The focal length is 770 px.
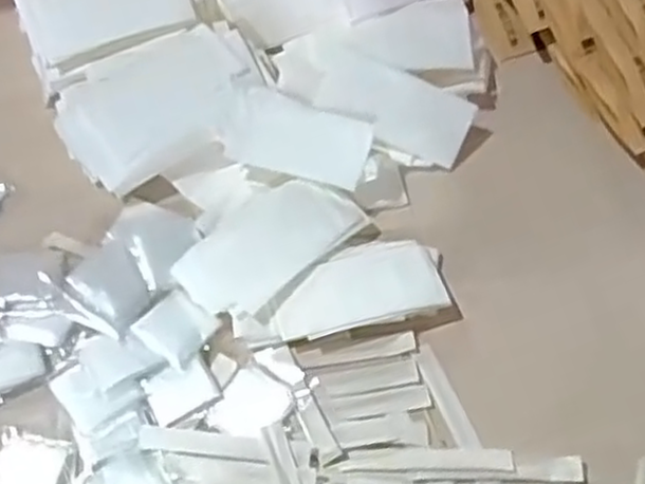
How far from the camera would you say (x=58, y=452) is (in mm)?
407

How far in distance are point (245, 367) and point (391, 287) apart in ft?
0.312

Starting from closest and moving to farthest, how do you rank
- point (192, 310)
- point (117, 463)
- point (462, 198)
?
1. point (117, 463)
2. point (192, 310)
3. point (462, 198)

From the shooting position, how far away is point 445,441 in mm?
418

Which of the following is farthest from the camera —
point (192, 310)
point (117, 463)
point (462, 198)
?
point (462, 198)

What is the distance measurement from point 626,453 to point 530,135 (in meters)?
0.208

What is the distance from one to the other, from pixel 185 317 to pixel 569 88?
0.972 feet

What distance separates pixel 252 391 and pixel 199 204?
12.9cm

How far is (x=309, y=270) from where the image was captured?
1.482ft

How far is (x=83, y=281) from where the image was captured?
1.472 feet

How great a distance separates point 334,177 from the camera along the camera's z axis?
0.472m

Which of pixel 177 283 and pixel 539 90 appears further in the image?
pixel 539 90

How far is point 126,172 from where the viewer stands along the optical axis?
476 mm

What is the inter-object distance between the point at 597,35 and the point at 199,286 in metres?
0.299

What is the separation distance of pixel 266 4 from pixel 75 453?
309 mm

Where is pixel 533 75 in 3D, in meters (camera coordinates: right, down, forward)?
(0.144, -0.114, 0.538)

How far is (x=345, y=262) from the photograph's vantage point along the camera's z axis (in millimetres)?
452

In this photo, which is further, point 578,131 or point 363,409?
point 578,131

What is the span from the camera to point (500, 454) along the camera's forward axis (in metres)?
0.410

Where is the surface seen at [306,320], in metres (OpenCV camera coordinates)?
(-0.009, 0.044, 0.430)

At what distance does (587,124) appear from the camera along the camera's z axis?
1.662 feet

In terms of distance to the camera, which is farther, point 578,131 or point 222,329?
point 578,131

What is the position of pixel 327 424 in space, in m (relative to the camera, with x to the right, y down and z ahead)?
(0.002, 0.099, 0.415)
